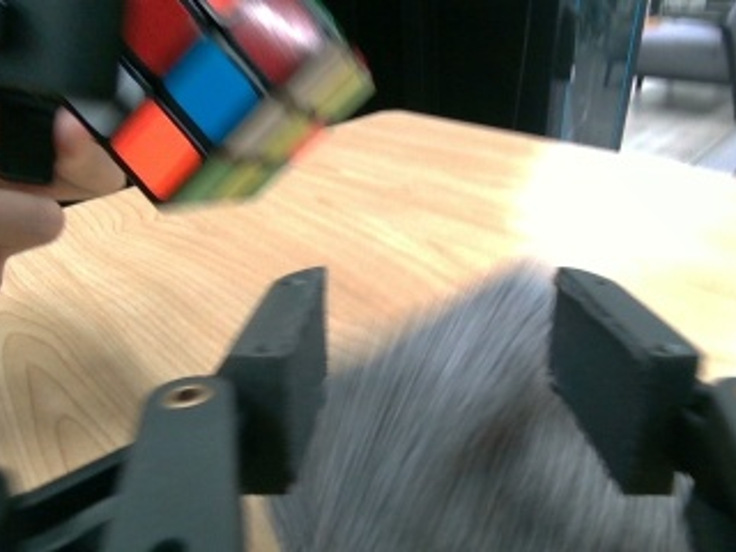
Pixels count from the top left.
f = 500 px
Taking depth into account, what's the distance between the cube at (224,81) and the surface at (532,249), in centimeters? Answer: approximately 25.3cm
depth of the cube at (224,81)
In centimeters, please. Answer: approximately 10.7cm
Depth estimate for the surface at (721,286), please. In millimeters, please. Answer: approximately 268mm
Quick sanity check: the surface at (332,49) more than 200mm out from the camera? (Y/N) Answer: N
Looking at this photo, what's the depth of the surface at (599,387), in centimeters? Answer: approximately 8.0cm
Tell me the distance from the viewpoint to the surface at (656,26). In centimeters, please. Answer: approximately 246.9cm
